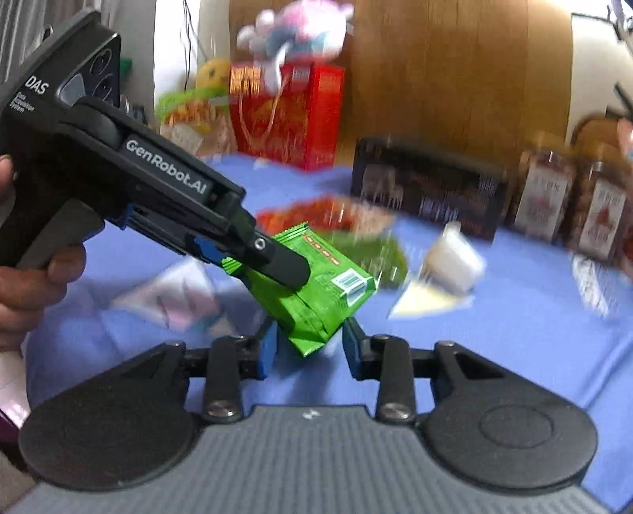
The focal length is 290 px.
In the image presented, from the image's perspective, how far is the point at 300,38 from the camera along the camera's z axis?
36.6cm

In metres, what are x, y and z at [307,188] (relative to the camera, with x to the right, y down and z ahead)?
(-0.004, -0.095, 0.411)

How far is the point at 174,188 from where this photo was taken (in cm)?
8.2

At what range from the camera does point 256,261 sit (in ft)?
0.407

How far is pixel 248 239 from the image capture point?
113 millimetres

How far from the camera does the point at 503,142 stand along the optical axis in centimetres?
38.8

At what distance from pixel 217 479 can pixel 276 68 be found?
0.478 m

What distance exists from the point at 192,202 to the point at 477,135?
0.491 meters

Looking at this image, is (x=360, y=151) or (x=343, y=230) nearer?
(x=343, y=230)

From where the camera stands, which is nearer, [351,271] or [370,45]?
[351,271]

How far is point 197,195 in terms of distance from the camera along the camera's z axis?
0.283ft

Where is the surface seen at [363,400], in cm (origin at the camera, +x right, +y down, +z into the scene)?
(2.8, 7.8, 14.3)

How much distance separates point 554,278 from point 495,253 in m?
0.080

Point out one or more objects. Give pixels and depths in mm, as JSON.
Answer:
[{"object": "blue cloth", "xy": [514, 336], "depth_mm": 175}, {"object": "dark box", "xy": [427, 189], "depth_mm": 330}, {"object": "red gift box", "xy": [285, 115], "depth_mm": 459}, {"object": "packet", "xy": [316, 292], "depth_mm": 142}, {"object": "white cup", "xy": [451, 257], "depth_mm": 220}]

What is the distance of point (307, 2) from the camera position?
1.196ft

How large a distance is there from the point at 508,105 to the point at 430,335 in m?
0.419

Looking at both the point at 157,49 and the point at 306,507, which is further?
the point at 157,49

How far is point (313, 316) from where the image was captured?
132 millimetres
